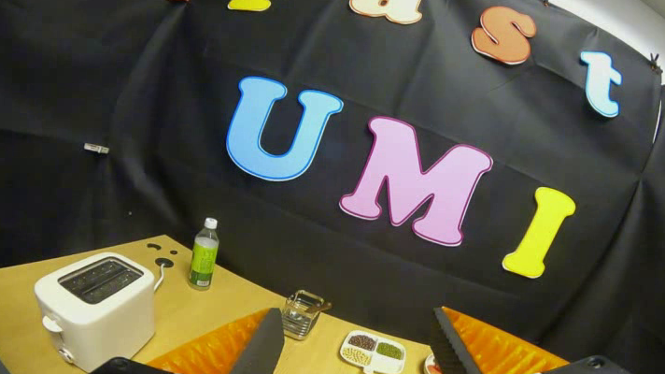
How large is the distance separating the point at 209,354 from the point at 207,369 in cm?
1.1

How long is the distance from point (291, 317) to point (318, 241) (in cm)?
25.9

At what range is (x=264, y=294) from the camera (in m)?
0.782

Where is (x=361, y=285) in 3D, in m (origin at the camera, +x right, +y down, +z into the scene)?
(0.077, 0.312, 0.802)

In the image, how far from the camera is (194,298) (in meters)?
0.639

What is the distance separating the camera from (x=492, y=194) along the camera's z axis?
2.417 ft

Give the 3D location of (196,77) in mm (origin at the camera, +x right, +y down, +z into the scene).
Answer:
(-463, -418, 896)

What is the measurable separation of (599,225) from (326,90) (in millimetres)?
952

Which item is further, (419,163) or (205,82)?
(205,82)

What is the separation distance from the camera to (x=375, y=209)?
31.20 inches

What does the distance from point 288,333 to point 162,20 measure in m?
1.276

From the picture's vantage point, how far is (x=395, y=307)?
2.576ft

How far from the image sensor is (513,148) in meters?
0.723

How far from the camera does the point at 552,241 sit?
701 millimetres

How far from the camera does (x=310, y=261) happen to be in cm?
82.7

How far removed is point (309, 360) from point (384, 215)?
1.485 ft

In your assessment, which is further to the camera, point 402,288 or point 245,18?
point 245,18

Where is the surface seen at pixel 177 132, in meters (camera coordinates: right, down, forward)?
(-0.513, -0.205, 0.906)

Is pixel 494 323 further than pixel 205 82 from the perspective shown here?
No

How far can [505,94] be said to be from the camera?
2.375 ft

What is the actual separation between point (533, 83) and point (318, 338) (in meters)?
0.984
